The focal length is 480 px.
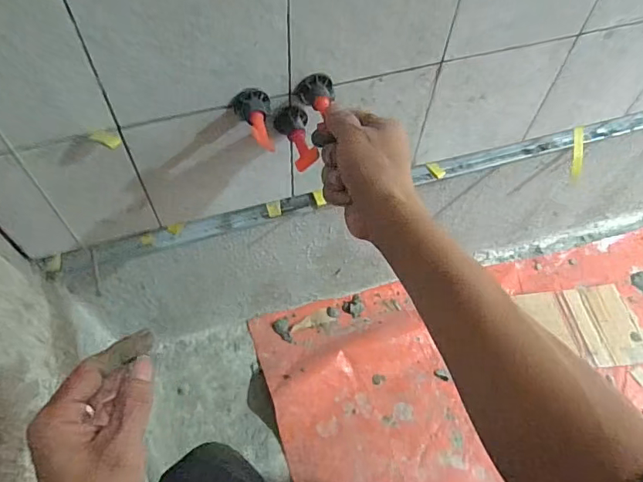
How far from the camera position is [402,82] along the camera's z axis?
464 mm

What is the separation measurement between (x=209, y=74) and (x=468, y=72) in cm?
26.1

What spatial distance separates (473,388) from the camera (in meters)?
0.300

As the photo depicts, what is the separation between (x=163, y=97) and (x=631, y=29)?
480 millimetres

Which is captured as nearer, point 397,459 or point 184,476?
point 184,476

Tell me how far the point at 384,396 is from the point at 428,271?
54.4cm

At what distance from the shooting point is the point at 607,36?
1.654 feet

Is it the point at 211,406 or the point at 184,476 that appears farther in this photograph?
the point at 211,406

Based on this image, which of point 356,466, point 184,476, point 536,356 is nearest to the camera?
point 536,356

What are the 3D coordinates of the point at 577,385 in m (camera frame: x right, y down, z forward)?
(0.138, 0.078, 0.268)

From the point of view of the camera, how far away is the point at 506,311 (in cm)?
29.5

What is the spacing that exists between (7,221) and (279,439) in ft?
1.693

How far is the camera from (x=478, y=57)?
47.0 cm

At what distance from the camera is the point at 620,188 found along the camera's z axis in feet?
2.980

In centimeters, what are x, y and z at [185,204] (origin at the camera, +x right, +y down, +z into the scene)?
(-14.6, -3.9, 50.6)

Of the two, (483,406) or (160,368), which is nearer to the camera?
(483,406)

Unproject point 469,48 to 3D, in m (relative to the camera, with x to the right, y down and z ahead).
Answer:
(0.141, -0.183, 0.458)

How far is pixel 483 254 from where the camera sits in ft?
3.047

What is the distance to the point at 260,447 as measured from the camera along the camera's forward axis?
761 millimetres

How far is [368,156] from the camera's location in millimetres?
346

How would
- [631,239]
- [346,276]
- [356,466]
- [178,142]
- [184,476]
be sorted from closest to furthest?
1. [178,142]
2. [184,476]
3. [356,466]
4. [346,276]
5. [631,239]

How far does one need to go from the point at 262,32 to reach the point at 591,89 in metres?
0.417

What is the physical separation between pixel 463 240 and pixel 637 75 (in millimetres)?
355
